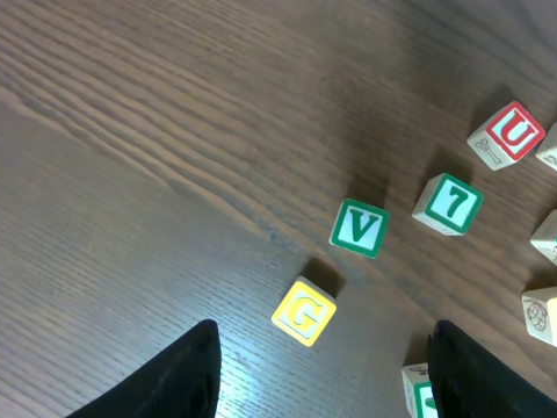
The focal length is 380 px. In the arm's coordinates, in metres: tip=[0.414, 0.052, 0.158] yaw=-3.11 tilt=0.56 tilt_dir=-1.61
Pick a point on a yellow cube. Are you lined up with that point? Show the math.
Yellow cube: at (308, 308)
Going straight down, the gripper lands at: (309, 287)
Offset right in the image ~ 0.000 m
Offset up in the image ~ -0.012 m
Image right, in the arm's axes = (cos(yaw), sin(yaw)) = (cos(-3.11), sin(-3.11)) = (-1.000, -0.032)
Image up, in the arm's axes = (-sin(yaw), cos(yaw)) = (0.032, -1.000)
Move = offset right * image right + offset up * image up = 0.000 * (-1.000, -0.032) + (-0.012) * (0.032, -1.000) = (0.000, 0.012) m
New position = tip + move = (0.414, 0.052) + (0.000, 0.012) = (0.414, 0.064) m
Length of the move = sqrt(0.000**2 + 0.012**2) = 0.012 m
Lined up (within 0.02 m)? 0.012 < 0.02, so yes
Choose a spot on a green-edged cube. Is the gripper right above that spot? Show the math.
Green-edged cube: at (361, 221)
Going straight down, the gripper lands at: (309, 287)
Offset right in the image ~ 0.031 m
Offset up in the image ~ 0.041 m
Image right, in the arm's axes = (cos(yaw), sin(yaw)) = (cos(-3.11), sin(-3.11)) = (-1.000, -0.032)
Image up, in the arm's axes = (-sin(yaw), cos(yaw)) = (0.032, -1.000)
Move = offset right * image right + offset up * image up = 0.031 * (-1.000, -0.032) + 0.041 * (0.032, -1.000) = (-0.030, -0.042) m
New position = tip + move = (0.414, 0.052) + (-0.030, -0.042) = (0.384, 0.010) m
Length of the move = sqrt((-0.030)**2 + (-0.042)**2) = 0.052 m
Lined up (within 0.02 m)? 0.052 >= 0.02, so no
